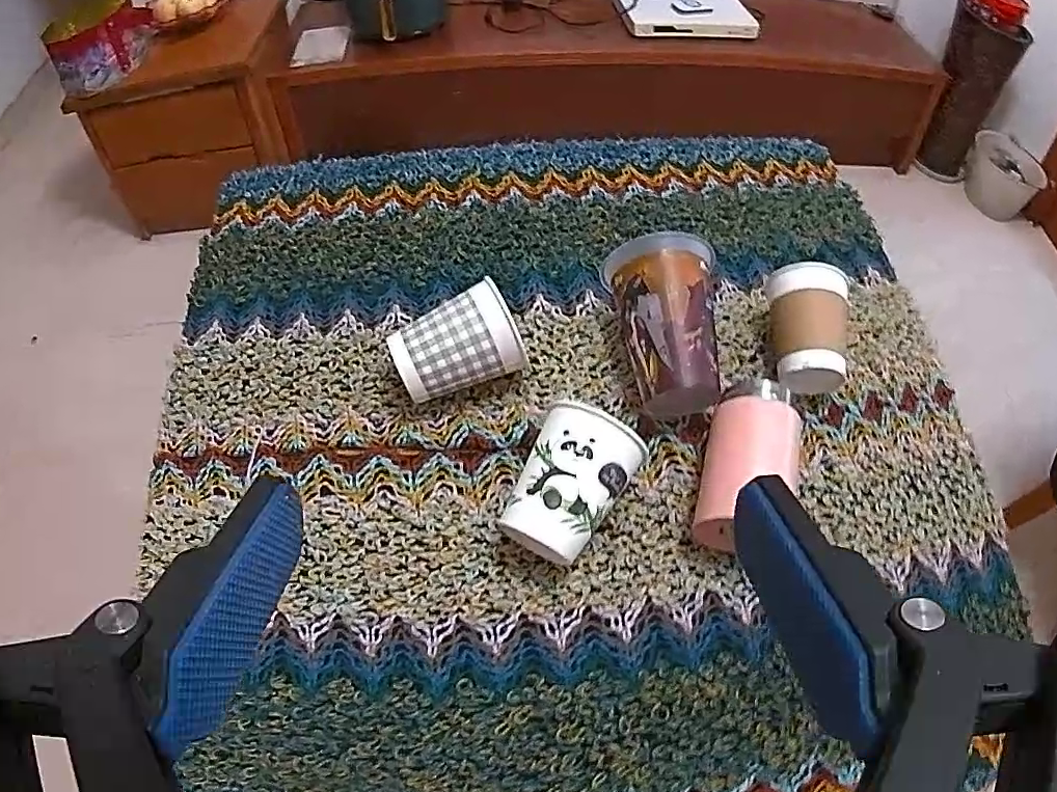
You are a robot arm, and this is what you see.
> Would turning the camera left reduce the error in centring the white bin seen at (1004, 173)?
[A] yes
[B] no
B
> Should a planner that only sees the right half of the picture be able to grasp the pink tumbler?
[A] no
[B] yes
B
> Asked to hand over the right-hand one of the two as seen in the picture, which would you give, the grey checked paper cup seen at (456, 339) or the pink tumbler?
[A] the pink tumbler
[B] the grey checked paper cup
A
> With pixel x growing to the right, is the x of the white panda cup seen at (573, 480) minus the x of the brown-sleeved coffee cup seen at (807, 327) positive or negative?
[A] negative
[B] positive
A
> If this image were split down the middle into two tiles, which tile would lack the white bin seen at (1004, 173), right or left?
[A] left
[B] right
A
